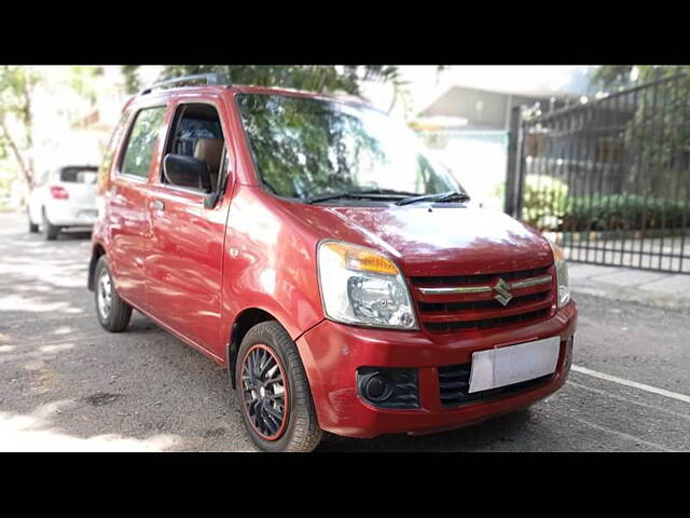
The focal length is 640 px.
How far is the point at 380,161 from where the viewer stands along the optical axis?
429 cm

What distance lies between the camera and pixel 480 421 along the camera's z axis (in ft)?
9.80

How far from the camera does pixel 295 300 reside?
2941 millimetres

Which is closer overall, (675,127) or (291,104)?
(291,104)

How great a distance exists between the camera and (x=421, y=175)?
4.32m

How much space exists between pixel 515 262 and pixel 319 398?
1.16 m

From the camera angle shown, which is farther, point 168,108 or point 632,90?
point 632,90

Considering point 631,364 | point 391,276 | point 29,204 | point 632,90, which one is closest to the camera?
point 391,276

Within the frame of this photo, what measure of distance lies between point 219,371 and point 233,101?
1895mm

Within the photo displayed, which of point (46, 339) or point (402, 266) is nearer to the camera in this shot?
point (402, 266)

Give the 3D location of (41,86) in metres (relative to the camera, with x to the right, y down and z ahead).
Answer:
(-11.63, -6.59, 24.41)

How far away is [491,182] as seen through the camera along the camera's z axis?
12891mm

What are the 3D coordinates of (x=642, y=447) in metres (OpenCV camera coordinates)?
(1.58, 1.00, 3.38)

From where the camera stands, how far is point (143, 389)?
4199 mm

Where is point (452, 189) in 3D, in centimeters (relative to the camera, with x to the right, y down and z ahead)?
(73, -47, 431)

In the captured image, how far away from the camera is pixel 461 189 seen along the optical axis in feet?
14.4

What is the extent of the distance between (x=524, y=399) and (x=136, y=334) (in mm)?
3593

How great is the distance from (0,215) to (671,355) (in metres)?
20.5

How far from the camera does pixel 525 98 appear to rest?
23734 mm

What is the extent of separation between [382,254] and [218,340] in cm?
126

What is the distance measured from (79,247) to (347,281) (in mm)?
9892

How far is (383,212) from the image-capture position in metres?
3.36

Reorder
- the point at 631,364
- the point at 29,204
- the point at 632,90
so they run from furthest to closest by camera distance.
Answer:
the point at 29,204 → the point at 632,90 → the point at 631,364
